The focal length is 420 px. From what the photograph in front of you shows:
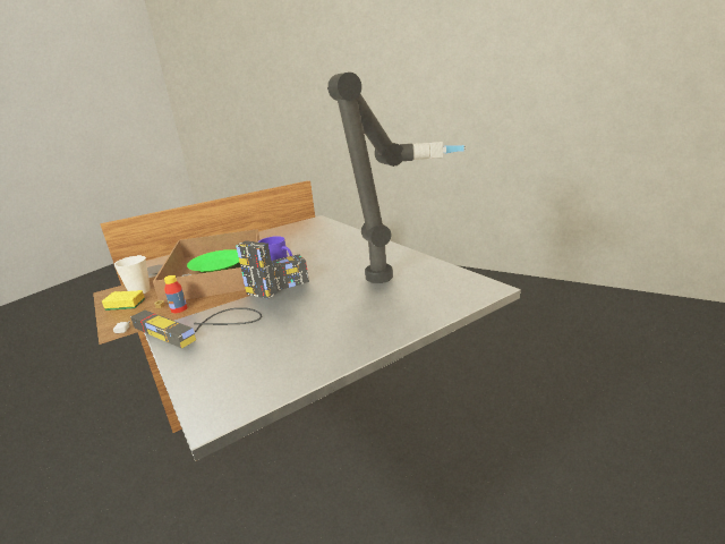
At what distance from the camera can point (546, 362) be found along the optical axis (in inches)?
89.71

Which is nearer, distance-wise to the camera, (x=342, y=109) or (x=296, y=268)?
(x=342, y=109)

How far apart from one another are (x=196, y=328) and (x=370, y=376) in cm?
134.3

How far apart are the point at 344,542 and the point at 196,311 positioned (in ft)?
3.17

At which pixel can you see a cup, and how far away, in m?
(134, 273), 1.307 m

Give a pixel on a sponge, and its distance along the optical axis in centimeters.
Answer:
[124,300], 124.4 centimeters

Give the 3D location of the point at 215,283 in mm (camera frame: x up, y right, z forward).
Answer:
(-36, -450, 1282)

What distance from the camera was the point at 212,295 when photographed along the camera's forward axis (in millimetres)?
1293

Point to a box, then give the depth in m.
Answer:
[257,269], 1.209 m

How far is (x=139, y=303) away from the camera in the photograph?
127.8cm

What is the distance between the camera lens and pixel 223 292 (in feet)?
4.26

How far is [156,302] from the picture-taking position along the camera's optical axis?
1252mm

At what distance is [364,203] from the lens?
3.889ft

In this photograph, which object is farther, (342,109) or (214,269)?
(214,269)

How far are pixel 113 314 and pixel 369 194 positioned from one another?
829 mm

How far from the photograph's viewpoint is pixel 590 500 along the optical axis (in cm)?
152.9

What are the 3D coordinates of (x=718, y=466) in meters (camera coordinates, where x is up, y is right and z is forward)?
(-0.749, 1.374, 1.611)

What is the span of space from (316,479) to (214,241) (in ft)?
3.43

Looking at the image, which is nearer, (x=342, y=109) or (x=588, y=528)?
(x=342, y=109)

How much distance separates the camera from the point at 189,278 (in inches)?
49.55
